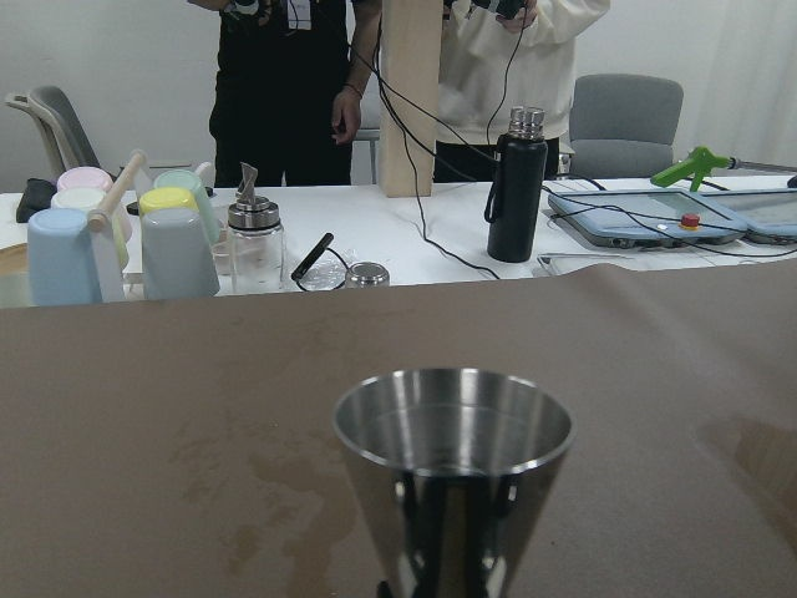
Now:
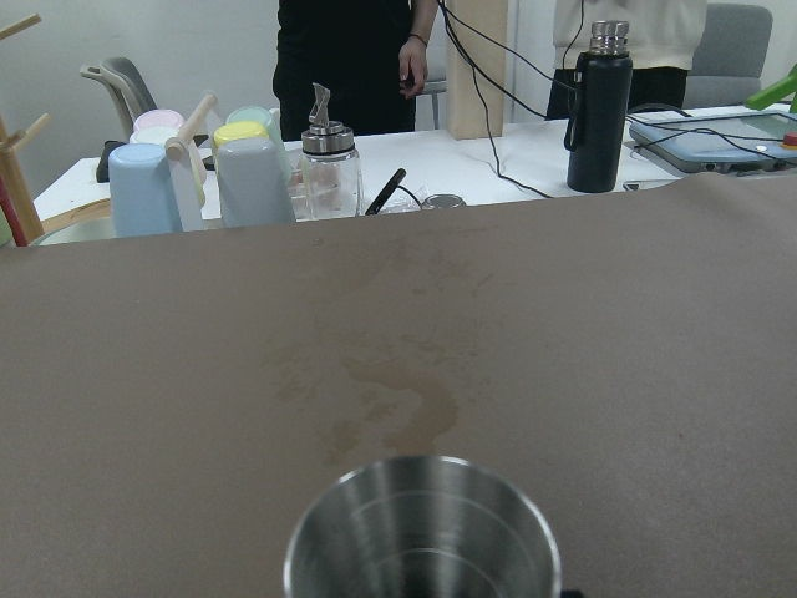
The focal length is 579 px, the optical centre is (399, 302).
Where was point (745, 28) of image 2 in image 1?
[659, 99]
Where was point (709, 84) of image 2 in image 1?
[627, 147]
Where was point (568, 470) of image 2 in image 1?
hidden
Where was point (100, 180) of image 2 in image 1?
[20, 220]
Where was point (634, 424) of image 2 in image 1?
hidden
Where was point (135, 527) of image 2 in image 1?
out of view
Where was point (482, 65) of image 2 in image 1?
[413, 130]
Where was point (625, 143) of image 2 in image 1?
[543, 212]
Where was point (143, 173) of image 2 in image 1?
[63, 241]
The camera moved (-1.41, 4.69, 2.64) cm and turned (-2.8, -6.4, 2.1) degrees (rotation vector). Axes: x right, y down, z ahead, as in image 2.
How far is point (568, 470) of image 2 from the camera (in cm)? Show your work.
Same point in image 1: hidden, so can't triangulate
Depth by eye ≈ 26.7 cm
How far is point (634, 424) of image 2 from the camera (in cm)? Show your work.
Same point in image 1: hidden, so can't triangulate
Depth by eye ≈ 29.0 cm
